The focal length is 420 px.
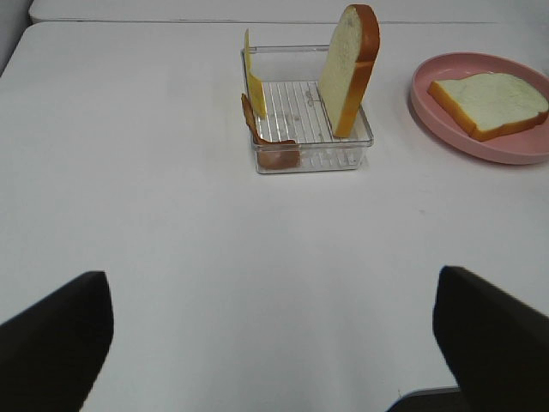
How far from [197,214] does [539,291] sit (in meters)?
0.341

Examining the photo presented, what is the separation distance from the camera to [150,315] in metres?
0.367

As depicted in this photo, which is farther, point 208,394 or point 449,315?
point 208,394

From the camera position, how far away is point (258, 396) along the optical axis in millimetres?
329

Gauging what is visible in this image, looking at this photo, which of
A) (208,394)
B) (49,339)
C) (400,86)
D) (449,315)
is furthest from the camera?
(400,86)

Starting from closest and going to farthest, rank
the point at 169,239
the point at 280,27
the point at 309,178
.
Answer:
1. the point at 169,239
2. the point at 309,178
3. the point at 280,27

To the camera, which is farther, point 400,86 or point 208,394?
point 400,86

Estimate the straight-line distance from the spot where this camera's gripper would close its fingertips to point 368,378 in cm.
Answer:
26.5

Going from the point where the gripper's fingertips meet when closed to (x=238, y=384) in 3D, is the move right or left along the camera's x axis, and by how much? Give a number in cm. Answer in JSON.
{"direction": "left", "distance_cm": 2.7}

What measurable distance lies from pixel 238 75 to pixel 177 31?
0.475 feet

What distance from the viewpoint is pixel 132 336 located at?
355 mm

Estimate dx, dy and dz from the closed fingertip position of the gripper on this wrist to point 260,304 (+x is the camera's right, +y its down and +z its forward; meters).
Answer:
(-0.011, 0.073, 0.258)

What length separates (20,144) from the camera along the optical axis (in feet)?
1.604

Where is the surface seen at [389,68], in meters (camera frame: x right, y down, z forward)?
(0.175, -0.178, 0.636)

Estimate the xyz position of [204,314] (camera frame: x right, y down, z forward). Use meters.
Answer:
(-0.059, 0.111, 0.370)

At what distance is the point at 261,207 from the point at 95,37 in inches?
15.74

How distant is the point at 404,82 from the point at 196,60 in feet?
0.995

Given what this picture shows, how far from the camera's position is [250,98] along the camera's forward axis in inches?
20.36

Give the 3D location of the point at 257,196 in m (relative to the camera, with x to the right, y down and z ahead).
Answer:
(-0.017, 0.010, 0.461)

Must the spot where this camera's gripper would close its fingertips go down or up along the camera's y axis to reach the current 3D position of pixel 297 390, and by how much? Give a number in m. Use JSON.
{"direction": "down", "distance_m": 0.127}

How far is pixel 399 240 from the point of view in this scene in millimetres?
434

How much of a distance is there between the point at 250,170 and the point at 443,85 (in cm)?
29.4

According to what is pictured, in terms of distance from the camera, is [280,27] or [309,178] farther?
[280,27]

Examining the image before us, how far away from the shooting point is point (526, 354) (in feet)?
0.272

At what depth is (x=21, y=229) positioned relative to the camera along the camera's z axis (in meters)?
0.416

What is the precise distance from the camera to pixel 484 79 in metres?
0.580

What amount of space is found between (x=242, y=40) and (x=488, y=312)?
0.627 metres
